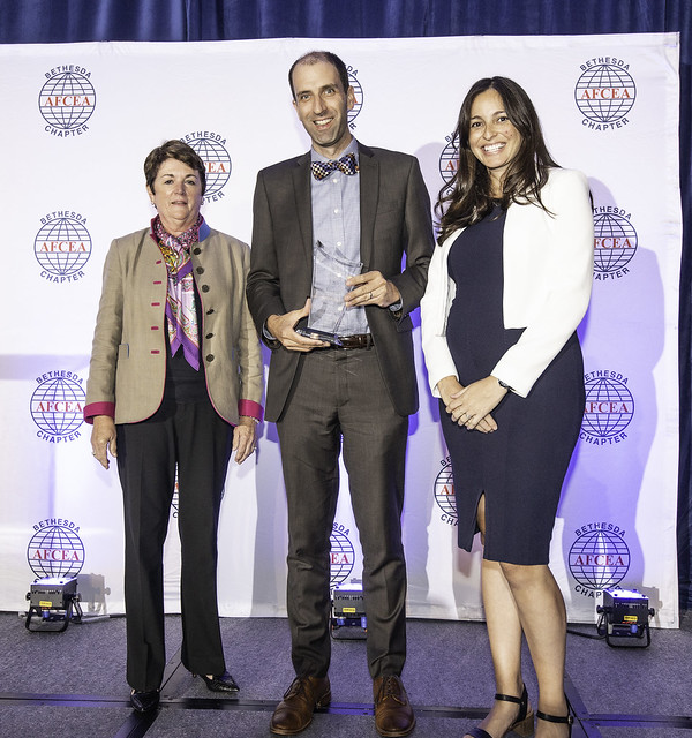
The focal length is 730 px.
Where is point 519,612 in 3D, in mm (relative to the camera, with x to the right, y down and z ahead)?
(485, 682, 2031)

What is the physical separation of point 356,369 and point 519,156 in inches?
30.9

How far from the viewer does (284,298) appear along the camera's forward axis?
2379mm

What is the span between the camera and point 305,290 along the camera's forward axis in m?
2.32

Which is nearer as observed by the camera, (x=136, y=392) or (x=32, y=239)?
(x=136, y=392)

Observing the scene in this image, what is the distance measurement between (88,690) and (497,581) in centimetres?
154

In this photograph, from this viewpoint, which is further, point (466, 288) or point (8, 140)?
point (8, 140)

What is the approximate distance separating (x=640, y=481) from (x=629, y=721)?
1.20m

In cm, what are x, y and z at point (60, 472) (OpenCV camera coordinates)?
(-136, 49, 346)

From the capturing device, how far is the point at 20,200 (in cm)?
346

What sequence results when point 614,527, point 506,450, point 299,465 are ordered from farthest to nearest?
point 614,527 → point 299,465 → point 506,450

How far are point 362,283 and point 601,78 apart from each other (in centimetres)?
189

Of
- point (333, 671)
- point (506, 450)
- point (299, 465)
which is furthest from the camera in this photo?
point (333, 671)

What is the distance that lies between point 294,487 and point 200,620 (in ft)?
2.02

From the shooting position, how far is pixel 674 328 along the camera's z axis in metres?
3.27

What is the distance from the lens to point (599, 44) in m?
3.28

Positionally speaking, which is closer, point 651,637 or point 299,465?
point 299,465

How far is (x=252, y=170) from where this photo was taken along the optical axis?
3404mm

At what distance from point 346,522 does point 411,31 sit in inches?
95.3

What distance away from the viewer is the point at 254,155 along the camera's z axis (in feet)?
11.2

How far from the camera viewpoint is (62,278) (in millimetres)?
3453

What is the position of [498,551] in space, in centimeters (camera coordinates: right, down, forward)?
(41, 49, 196)

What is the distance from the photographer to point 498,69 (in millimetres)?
3314
